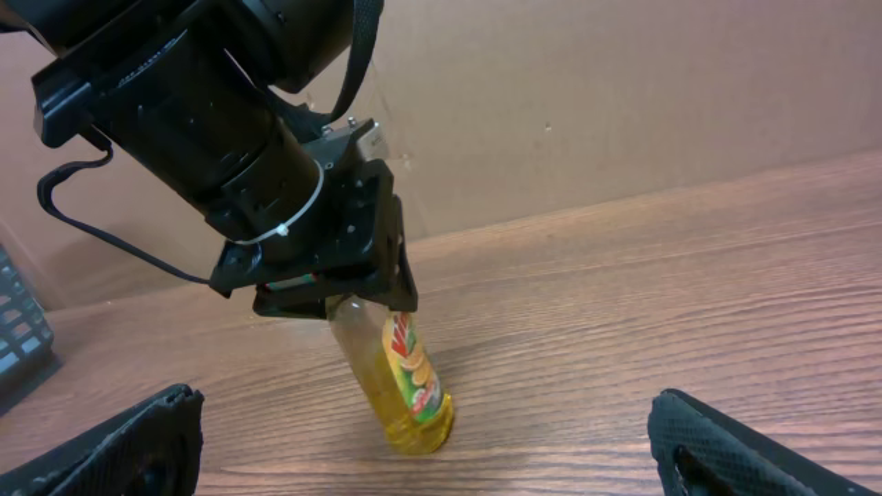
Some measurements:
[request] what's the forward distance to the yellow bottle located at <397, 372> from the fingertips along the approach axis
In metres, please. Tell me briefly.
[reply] 0.157 meters more.
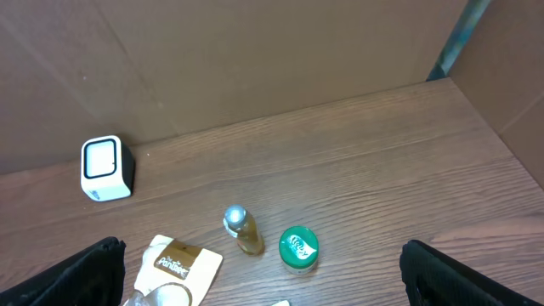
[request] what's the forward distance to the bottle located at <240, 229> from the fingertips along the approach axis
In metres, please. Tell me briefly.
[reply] 0.263 meters more.
